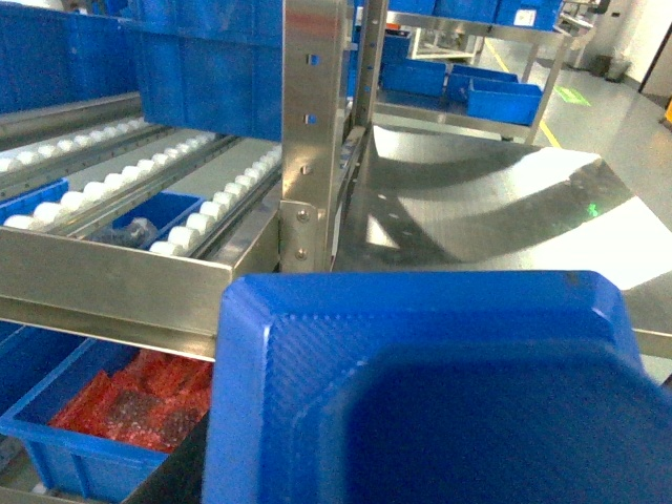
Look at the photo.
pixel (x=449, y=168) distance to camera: 86.3 cm
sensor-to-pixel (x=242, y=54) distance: 70.1 cm
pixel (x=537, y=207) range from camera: 75.5 cm
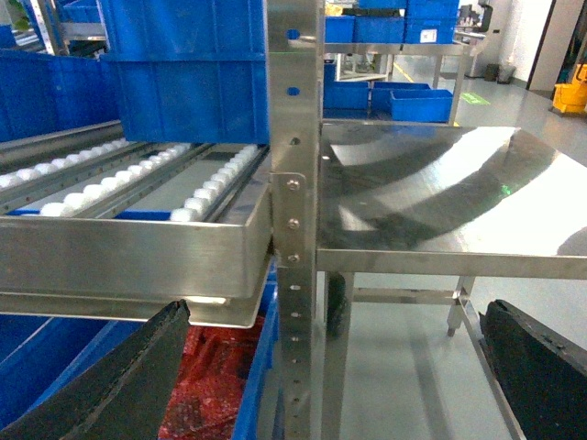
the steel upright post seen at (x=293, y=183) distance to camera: 40.0 cm
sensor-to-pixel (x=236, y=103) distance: 71.9 cm
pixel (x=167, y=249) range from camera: 30.0 cm
